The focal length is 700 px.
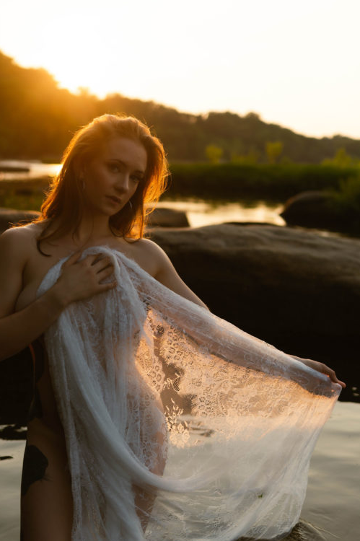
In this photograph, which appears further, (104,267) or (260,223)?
(260,223)

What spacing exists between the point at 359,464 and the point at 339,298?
3.55 meters

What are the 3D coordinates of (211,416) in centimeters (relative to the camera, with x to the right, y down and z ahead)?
(15, 71, 342)

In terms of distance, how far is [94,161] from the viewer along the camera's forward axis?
319 cm

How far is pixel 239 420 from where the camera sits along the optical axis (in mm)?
3445

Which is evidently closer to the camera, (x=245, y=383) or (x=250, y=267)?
(x=245, y=383)

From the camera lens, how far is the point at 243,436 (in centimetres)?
342

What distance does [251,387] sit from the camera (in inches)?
136

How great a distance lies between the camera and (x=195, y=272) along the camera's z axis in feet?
27.1

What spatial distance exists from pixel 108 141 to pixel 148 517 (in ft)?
5.56

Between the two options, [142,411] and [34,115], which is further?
[34,115]

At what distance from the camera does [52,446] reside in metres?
3.11

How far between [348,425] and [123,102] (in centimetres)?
7479

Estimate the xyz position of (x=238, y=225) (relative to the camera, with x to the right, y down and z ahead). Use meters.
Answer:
(0.76, -0.59, 9.23)

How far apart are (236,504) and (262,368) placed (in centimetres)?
65

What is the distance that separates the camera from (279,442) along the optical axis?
3.45 m

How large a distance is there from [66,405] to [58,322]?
1.17 feet

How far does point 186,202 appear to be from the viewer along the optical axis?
32647 millimetres

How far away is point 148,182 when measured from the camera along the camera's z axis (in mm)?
3435

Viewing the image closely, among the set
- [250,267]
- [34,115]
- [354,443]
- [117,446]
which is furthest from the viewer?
[34,115]

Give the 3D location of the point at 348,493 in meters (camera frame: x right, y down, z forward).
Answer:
(1.09, 1.43, 4.54)

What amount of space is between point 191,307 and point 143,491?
88cm

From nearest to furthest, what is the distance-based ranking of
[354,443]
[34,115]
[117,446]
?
1. [117,446]
2. [354,443]
3. [34,115]
